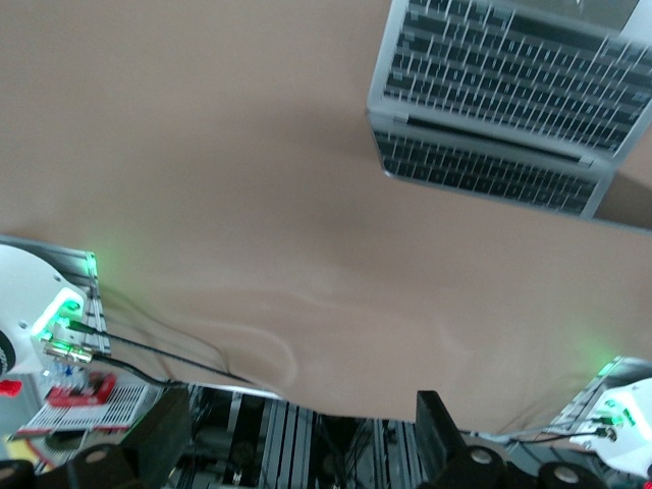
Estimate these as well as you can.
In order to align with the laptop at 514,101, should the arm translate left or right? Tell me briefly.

To grasp the laptop at 514,101, the jaws have to slide right.

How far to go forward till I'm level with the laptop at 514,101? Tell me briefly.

The axial distance from the jaws to the laptop at 514,101 is 0.267m.

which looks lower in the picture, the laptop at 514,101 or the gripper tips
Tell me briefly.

The gripper tips are lower in the picture.

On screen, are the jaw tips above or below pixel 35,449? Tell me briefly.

In the image, the jaw tips are above pixel 35,449.

